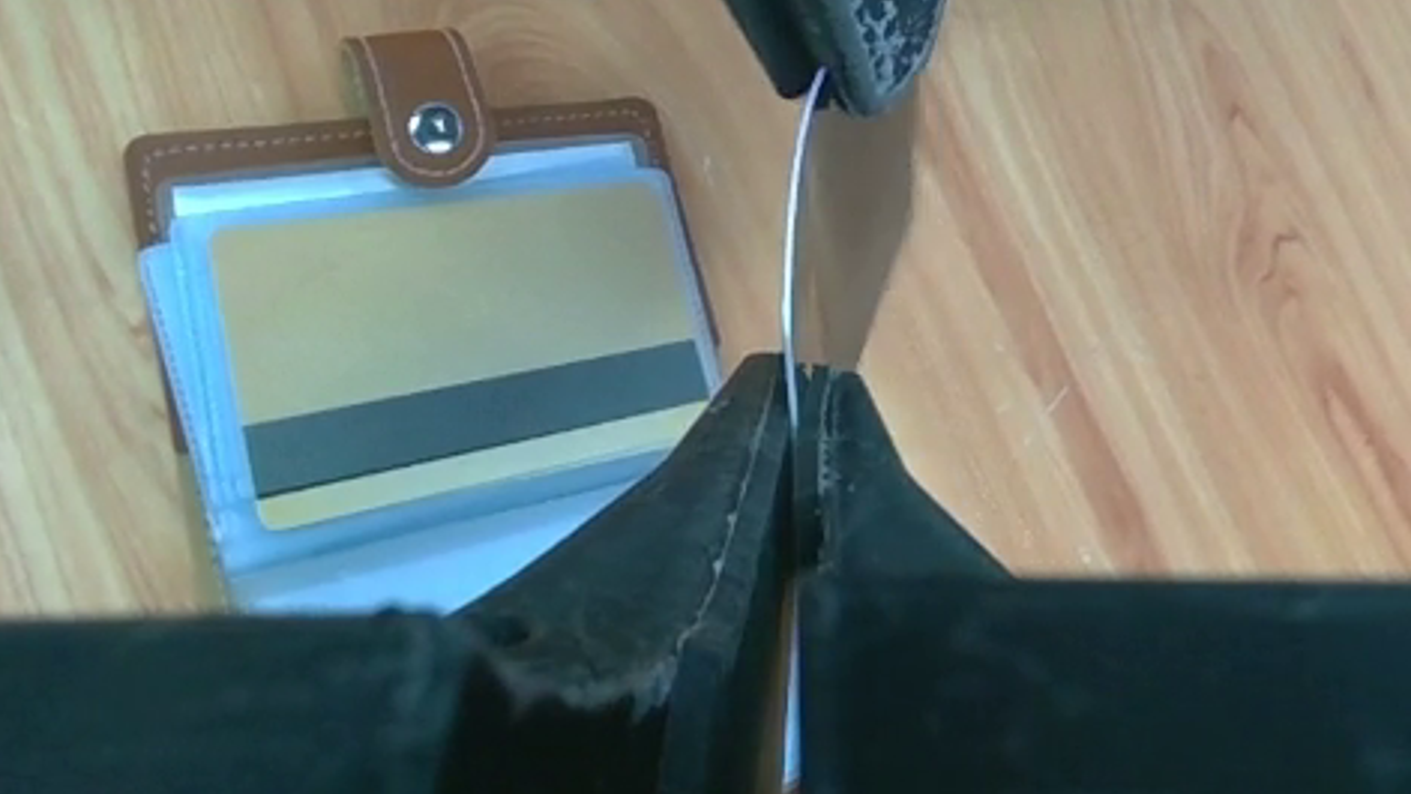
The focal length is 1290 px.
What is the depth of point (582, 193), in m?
0.261
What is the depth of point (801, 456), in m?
0.111
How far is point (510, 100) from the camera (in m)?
0.271
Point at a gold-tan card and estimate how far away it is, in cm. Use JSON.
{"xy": [456, 334], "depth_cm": 23.8}
